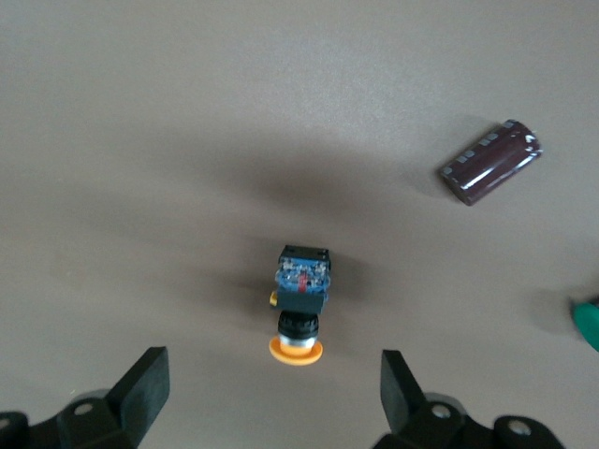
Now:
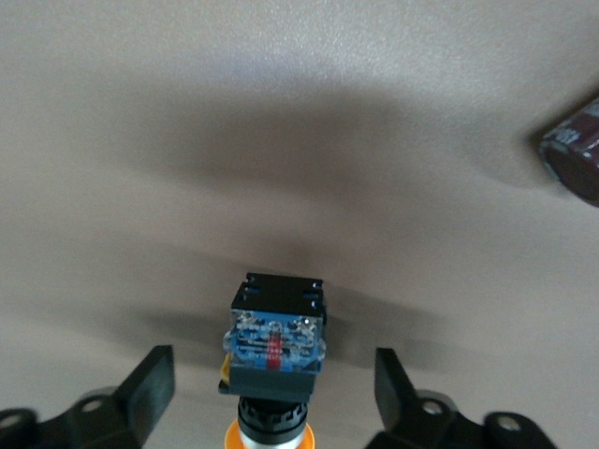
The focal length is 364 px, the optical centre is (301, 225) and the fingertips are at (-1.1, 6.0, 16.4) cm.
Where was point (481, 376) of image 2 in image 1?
[421, 310]
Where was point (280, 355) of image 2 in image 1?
[306, 284]
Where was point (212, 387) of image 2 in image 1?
[259, 319]
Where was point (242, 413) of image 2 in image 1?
[281, 324]
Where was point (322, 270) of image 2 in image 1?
[326, 244]
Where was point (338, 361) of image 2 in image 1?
[337, 300]
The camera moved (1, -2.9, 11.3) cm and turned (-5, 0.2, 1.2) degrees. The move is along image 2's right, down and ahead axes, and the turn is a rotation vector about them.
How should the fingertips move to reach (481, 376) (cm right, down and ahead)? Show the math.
In image 1: (421, 310)
Lens distortion: small
With the camera's turn undone = (421, 310) rotated by (5, -0.2, -1.2) degrees = (419, 275)
Parallax in y = 275 - 376 = -101 px
Pixels from centre = 275 - 225 = 50 px
Depth = (focal length * move down - pixels from centre * move ahead) / parallax = (364 * (-2.9) - 50 * 11.3) / (-101) = (-1055.6 - 565) / (-101) = -1620.6 / (-101) = 16.0 cm
Right of the camera = (x - centre x) * depth / focal length = (481 - 301) * 16.0 / 364 = 7.9 cm
Down from the camera = (y - centre y) * depth / focal length = (376 - 225) * 16.0 / 364 = 6.6 cm
Offset = (right, down, depth) - fingertips = (7.9, 6.6, 16.0) - (-1.1, 6.0, 16.4) = (9.0, 0.6, -0.4) cm
Between the fingers? no
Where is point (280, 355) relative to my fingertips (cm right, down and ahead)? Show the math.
In image 1: (306, 284)
Lens distortion: small
With the camera's turn undone = (306, 284) rotated by (5, -0.2, -1.2) degrees = (306, 252)
Parallax in y = 252 - 355 = -103 px
Pixels from centre = 252 - 225 = 27 px
Depth = (focal length * move down - pixels from centre * move ahead) / parallax = (364 * (-2.9) - 27 * 11.3) / (-103) = (-1055.6 - 305.1) / (-103) = -1360.7 / (-103) = 13.2 cm
Right of the camera = (x - centre x) * depth / focal length = (280 - 301) * 13.2 / 364 = -0.8 cm
Down from the camera = (y - centre y) * depth / focal length = (355 - 225) * 13.2 / 364 = 4.7 cm
Offset = (right, down, depth) - fingertips = (-0.8, 4.7, 13.2) - (-1.1, 6.0, 16.4) = (0.3, -1.3, -3.2) cm
Between the fingers? maybe
